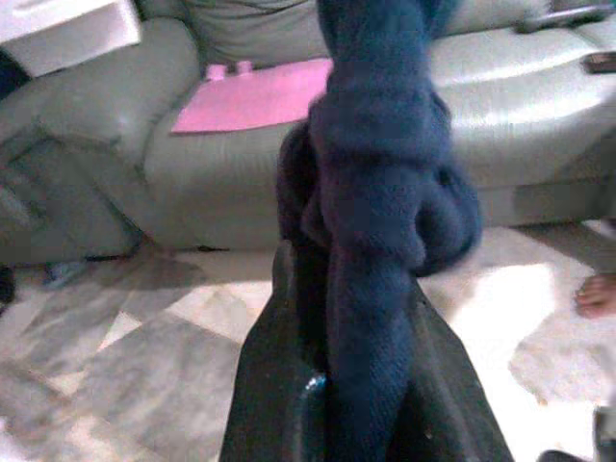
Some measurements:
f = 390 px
Find which of the surface at (366, 362) and the surface at (508, 316) lies farther from the camera. the surface at (508, 316)
What's the length of the vector from the surface at (197, 287) to the surface at (141, 47)? Use inches. Round it. 27 inches
distance the surface at (366, 362) and the surface at (508, 316)
Use inches. Round it. 40 inches
What's the depth to the surface at (197, 287)? Use inches. Round it. 45 inches
